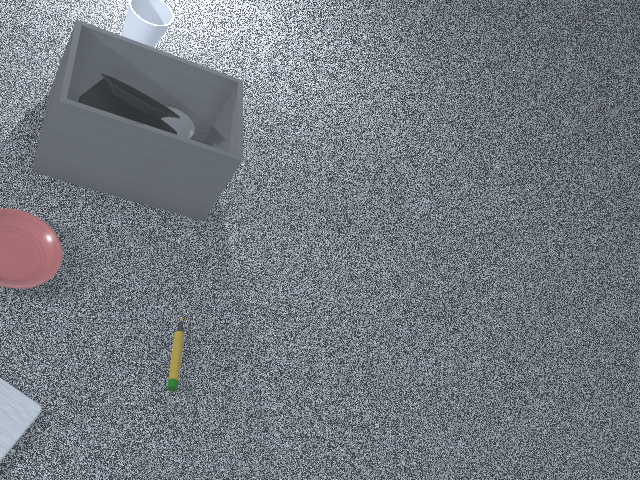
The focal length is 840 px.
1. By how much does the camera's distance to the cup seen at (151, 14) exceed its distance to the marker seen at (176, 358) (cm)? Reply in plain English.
The cup seen at (151, 14) sits 39 centimetres further back.
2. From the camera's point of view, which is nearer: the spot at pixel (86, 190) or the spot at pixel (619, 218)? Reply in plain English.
The spot at pixel (86, 190) sits closer.
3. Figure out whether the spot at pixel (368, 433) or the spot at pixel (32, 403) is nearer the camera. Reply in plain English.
The spot at pixel (32, 403) is nearer the lens.
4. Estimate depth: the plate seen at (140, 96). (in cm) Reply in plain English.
The camera is 146 centimetres from the plate seen at (140, 96).
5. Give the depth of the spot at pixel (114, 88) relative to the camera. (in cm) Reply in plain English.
Its depth is about 136 centimetres.
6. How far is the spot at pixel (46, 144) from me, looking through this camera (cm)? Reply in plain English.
I'd say 133 centimetres.
